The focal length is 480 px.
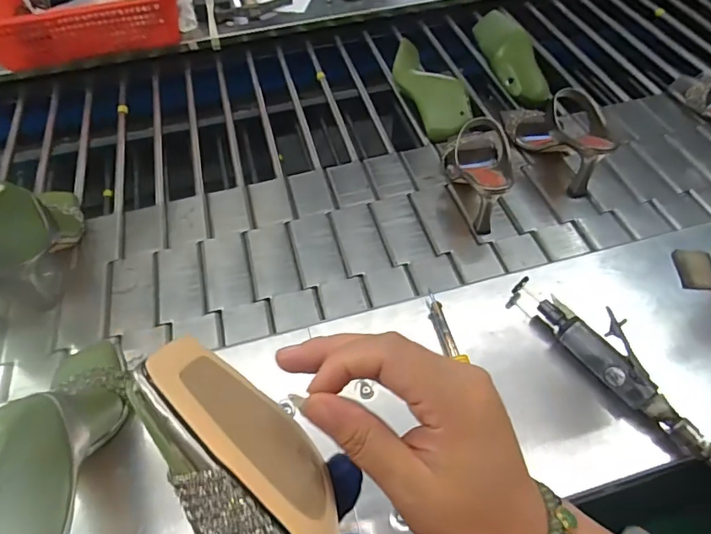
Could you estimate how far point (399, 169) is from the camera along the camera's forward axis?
786 millimetres

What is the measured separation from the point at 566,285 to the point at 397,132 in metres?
0.857

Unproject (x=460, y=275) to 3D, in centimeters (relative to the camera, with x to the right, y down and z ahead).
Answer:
(14.3, 1.1, 65.1)

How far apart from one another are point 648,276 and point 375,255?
347 millimetres

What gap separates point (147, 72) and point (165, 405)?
3.328 feet

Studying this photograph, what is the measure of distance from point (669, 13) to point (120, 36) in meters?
1.264

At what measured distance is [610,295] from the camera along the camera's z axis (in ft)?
1.895

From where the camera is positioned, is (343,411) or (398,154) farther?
(398,154)

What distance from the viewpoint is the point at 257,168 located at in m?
1.140

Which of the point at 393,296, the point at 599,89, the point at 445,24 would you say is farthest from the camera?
the point at 445,24

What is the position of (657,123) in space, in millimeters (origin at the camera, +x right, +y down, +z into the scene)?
(549, -260, 869)

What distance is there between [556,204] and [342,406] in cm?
63.5

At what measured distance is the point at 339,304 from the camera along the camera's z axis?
62.5 centimetres

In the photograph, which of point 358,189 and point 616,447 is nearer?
point 616,447

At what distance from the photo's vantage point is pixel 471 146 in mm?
746

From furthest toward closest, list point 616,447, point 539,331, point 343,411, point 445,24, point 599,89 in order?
point 445,24 > point 599,89 > point 539,331 > point 616,447 > point 343,411

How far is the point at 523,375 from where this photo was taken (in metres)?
0.520

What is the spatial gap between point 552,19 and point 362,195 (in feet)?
2.522

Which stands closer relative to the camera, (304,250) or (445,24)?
(304,250)

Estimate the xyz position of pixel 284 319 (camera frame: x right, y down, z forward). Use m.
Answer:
(-0.091, 0.068, 0.616)

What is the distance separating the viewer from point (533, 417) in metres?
0.501

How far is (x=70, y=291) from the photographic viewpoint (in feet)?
2.154

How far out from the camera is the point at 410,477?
0.645 feet
